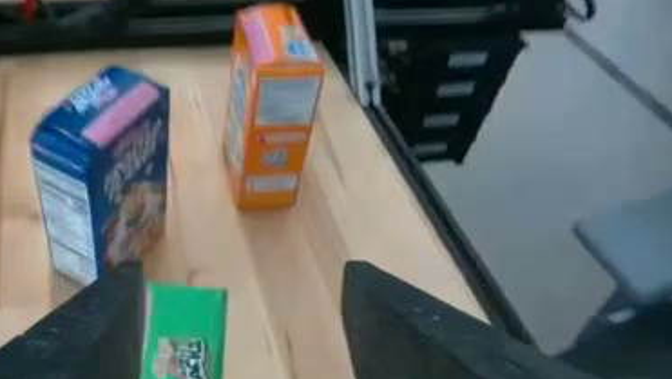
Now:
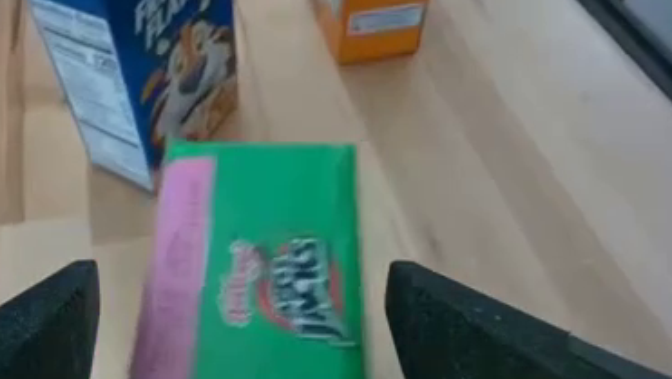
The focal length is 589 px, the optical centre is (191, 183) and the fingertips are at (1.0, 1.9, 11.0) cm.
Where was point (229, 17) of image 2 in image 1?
[163, 176]
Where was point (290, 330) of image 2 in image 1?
out of view
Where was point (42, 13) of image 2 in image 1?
[42, 172]
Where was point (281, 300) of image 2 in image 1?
[181, 368]
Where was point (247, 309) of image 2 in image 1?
[164, 371]
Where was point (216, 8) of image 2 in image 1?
[156, 172]
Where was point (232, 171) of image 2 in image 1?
[163, 300]
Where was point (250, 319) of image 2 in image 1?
[166, 376]
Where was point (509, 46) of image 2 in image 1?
[355, 207]
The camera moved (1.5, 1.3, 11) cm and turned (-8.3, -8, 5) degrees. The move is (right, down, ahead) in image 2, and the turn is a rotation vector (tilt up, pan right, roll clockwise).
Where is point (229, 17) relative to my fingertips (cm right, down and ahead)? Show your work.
In image 1: (163, 176)
Lens distortion: small
Without the rotation = (163, 176) rotated by (8.3, 8, -5) degrees = (241, 89)
Shift in y = 89 - 17 = 72 px
Pixels from centre = 89 - 183 = -94 px
Depth = (focal length * move down - pixels from centre * move ahead) / shift = (589 * 1.3 - (-94) * 11) / 72 = (765.7 - (-1034)) / 72 = 1799.7 / 72 = 25.0 cm
Right of the camera = (x - centre x) * depth / focal length = (229 - 191) * 25.0 / 589 = 1.6 cm
Down from the camera = (y - centre y) * depth / focal length = (17 - 183) * 25.0 / 589 = -7.0 cm
Offset = (right, down, depth) - fingertips = (1.6, -7.0, 25.0) - (1.0, 1.9, 11.0) = (0.6, -8.9, 14.0) cm
Is that point where the fingertips would close? no
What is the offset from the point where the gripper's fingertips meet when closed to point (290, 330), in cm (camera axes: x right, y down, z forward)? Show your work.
In image 1: out of view, so can't triangulate
Estimated depth ~ 9.7 cm
Right of the camera = (x - centre x) * depth / focal length = (290 - 191) * 9.7 / 589 = 1.6 cm
Down from the camera = (y - centre y) * depth / focal length = (330 - 183) * 9.7 / 589 = 2.4 cm
Offset = (right, down, depth) - fingertips = (1.6, 2.4, 9.7) - (1.0, 1.9, 11.0) = (0.6, 0.5, -1.3) cm
Is that point where the fingertips would close? yes
